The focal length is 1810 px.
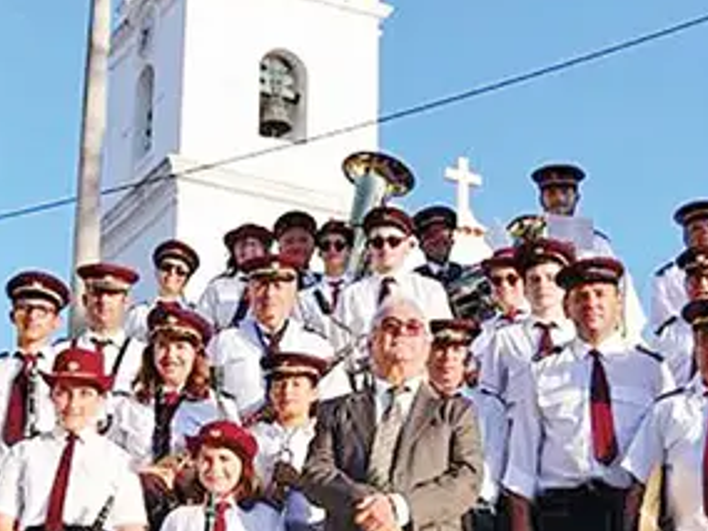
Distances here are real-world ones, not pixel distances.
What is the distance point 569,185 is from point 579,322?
3.28 metres

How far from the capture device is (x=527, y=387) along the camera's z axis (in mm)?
7631

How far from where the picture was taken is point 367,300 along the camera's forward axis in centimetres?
954

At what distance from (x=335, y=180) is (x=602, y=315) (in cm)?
2788

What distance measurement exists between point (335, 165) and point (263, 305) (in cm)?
2704

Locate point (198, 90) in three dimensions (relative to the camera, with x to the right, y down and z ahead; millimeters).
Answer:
(-2954, -3297, 34249)

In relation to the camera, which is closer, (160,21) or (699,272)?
(699,272)

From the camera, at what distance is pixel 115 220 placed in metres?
36.3

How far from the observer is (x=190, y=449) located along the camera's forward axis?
7.13m

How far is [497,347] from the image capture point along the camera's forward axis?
28.2 feet

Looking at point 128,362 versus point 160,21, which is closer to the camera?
point 128,362

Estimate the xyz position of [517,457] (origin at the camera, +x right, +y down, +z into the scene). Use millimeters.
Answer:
(673, 795, 7498)

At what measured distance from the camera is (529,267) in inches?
345

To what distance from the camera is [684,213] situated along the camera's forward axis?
8.98 meters

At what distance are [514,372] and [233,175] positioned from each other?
25.6 metres

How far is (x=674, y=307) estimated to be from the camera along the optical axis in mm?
8870

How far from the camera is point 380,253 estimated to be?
9493mm

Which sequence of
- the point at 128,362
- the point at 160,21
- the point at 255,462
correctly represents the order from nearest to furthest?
the point at 255,462 < the point at 128,362 < the point at 160,21

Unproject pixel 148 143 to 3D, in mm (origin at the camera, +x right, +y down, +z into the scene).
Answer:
(-4084, -2420, 35825)

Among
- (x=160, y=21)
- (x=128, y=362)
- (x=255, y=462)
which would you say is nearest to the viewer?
(x=255, y=462)

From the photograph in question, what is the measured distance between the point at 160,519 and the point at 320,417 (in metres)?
1.35

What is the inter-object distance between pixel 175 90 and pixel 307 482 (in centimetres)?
2894
